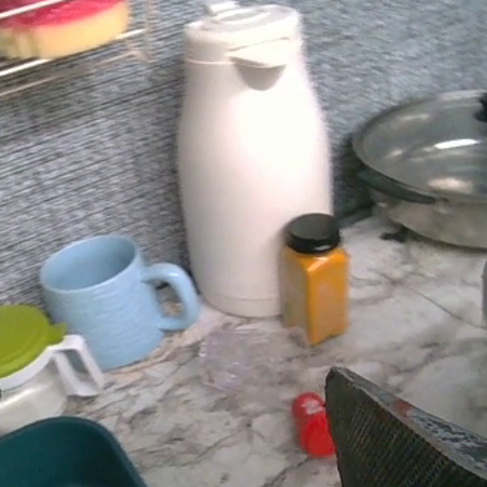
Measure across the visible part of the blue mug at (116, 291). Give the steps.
Real size ~ 12.1 cm
Edge pixels: (81, 240), (155, 347)
Apparent size = sqrt((155 - 81)**2 + (347 - 240)**2) = 130 px
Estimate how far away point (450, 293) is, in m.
0.53
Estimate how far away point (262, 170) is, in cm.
45.5
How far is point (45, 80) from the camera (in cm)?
49.6
